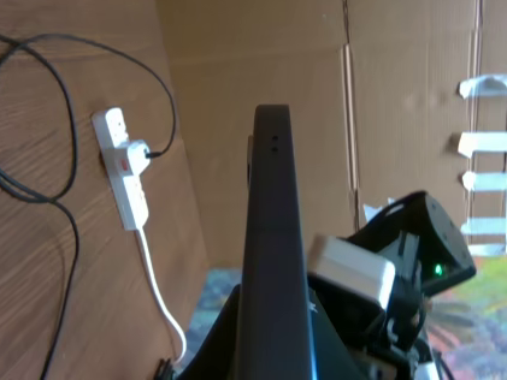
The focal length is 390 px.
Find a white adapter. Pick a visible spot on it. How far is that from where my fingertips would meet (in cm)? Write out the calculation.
Where the fingertips would meet: at (275, 302), depth ≈ 9.5 cm
White adapter: at (124, 153), depth ≈ 61.2 cm
Ahead = object depth − fingertip depth = 61.2 − 9.5 = 51.7 cm
Right of the fingertips ≈ -24.1 cm
Down from the fingertips ≈ -5.1 cm
Distance = √(ahead² + right² + down²) = √(51.7² + (-24.1)² + (-5.1)²) = 57.3 cm
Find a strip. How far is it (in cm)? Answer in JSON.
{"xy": [477, 141], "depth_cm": 99.9}
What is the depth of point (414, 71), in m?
0.947
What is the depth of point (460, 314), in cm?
119.0
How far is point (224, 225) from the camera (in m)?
1.131
